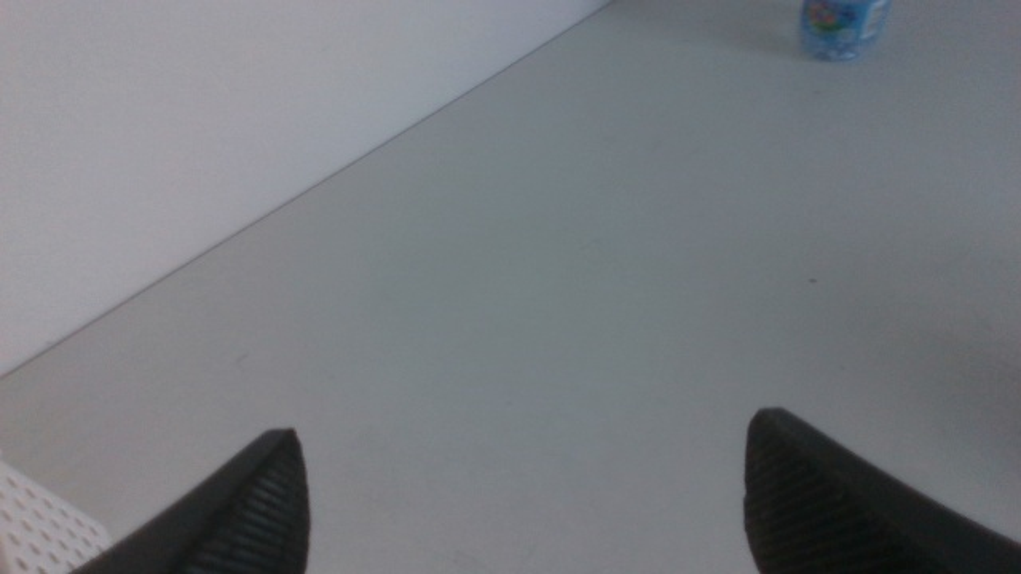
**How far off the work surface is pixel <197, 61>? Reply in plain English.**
Its height is 6.1 in.

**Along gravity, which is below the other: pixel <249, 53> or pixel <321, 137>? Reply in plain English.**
It's pixel <321, 137>.

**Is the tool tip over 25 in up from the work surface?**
nope

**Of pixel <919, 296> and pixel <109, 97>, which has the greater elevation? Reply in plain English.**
Pixel <109, 97> is higher.

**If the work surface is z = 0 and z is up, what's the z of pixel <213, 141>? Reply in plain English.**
Its height is 3.7 in.

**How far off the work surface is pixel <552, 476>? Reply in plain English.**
It's 0.0 in up.

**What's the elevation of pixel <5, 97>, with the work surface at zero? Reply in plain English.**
Its height is 7.7 in.

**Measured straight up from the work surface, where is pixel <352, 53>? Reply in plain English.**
It's 4.0 in up.

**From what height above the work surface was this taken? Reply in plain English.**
It's 17.0 in up.

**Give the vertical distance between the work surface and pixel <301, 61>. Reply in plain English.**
Its height is 4.6 in.

